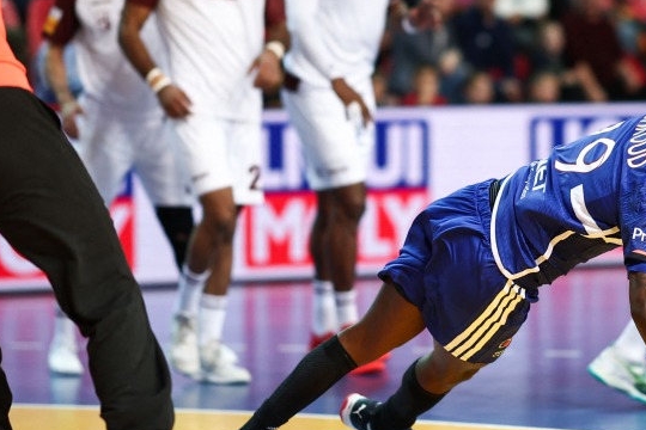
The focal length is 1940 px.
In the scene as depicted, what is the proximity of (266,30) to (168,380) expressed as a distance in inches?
169

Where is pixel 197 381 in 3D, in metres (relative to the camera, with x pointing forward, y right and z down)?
(8.97, -0.57, 0.76)

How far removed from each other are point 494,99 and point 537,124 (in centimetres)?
71

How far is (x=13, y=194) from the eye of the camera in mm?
5090

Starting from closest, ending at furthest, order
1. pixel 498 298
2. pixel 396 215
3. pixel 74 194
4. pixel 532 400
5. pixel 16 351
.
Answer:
pixel 74 194 < pixel 498 298 < pixel 532 400 < pixel 16 351 < pixel 396 215

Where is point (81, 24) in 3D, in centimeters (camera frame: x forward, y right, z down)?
(982, -122, -96)

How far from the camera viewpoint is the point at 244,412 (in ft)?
26.1

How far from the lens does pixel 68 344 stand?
31.0ft

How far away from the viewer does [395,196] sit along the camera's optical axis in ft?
45.4

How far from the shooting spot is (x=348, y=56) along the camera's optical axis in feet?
31.9

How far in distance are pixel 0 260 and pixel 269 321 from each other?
232cm

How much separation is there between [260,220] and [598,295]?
8.02 ft

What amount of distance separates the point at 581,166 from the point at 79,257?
1.78 meters

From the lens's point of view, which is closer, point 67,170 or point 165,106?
point 67,170

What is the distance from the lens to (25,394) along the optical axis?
867 cm

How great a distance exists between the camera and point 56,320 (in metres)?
9.77

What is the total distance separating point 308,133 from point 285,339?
51.7 inches

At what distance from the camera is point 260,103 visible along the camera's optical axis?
946 centimetres

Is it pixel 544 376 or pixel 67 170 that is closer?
pixel 67 170

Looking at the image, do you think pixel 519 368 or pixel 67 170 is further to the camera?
pixel 519 368

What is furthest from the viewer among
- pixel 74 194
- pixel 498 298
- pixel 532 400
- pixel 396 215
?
pixel 396 215

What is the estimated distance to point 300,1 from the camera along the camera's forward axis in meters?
9.55

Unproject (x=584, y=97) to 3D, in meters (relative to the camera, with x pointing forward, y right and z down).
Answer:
(15.19, 2.06, -0.93)
